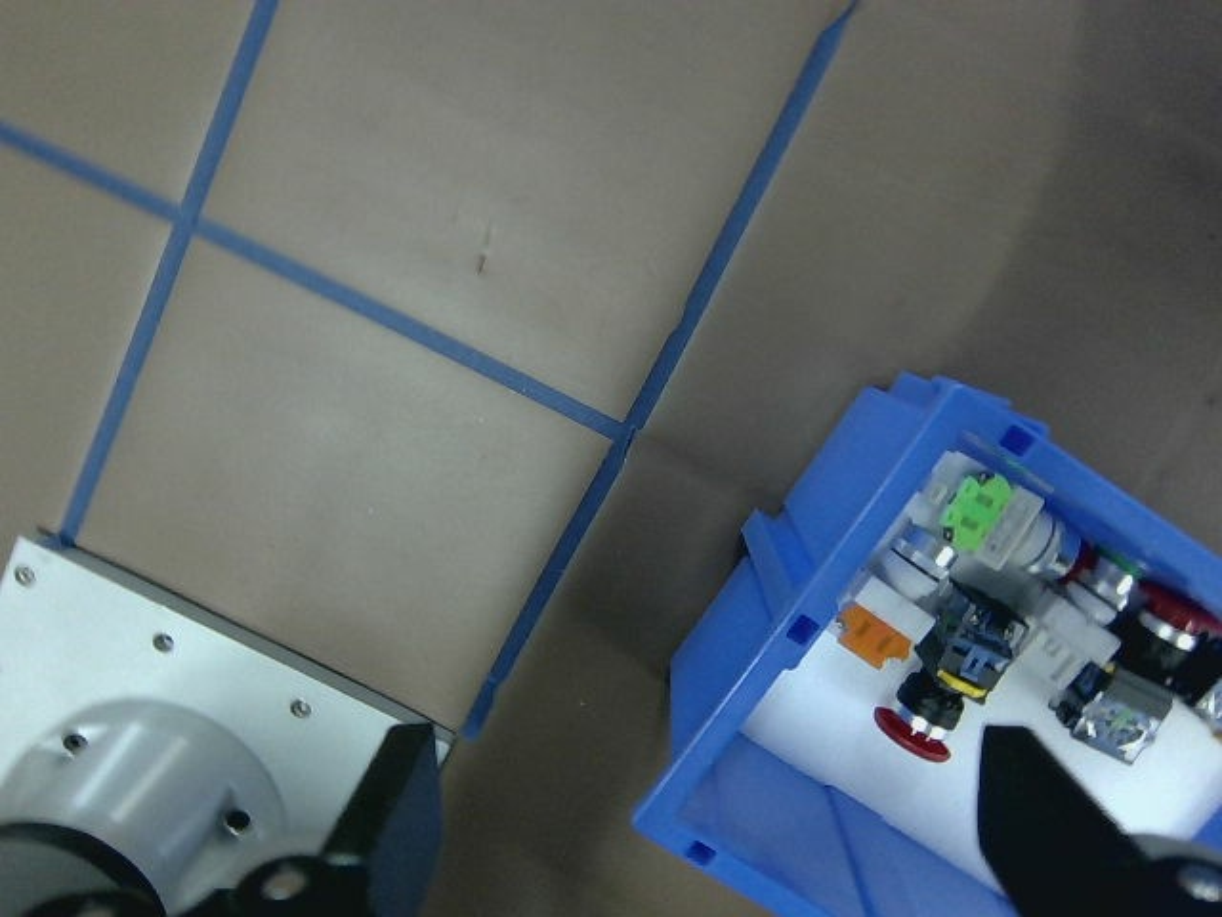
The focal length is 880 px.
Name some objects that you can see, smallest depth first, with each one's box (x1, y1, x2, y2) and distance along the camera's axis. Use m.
- blue plastic bin: [636, 374, 1222, 917], 0.371 m
- green terminal connector: [941, 472, 1014, 552], 0.383 m
- orange plastic connector: [838, 604, 913, 669], 0.394 m
- clear plastic component: [1058, 669, 1174, 764], 0.399 m

